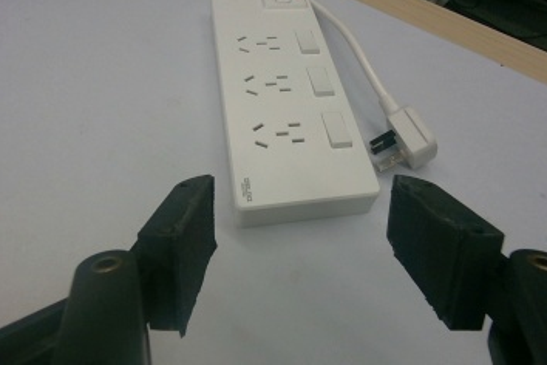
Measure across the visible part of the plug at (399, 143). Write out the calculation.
True size ≈ 3.2 cm
Endpoints: (388, 126), (416, 167)
Size in pixels = √((416 − 388)² + (167 − 126)²) = 50 px
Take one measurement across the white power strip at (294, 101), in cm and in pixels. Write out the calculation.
True size ≈ 8.2 cm
Endpoints: (225, 110), (345, 96)
Size in pixels = √((345 − 225)² + (110 − 96)²) = 121 px
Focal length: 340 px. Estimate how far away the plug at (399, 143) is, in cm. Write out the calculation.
Distance from the camera = focal length × true size ÷ size in pixels = 340 × 3.2 ÷ 50 = 21.8 cm
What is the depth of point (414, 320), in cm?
18.4
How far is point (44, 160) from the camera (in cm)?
21.8
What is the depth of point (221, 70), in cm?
23.8
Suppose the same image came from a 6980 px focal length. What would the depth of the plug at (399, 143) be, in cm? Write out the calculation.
Distance from the camera = focal length × true size ÷ size in pixels = 6980 × 3.2 ÷ 50 = 446.7 cm
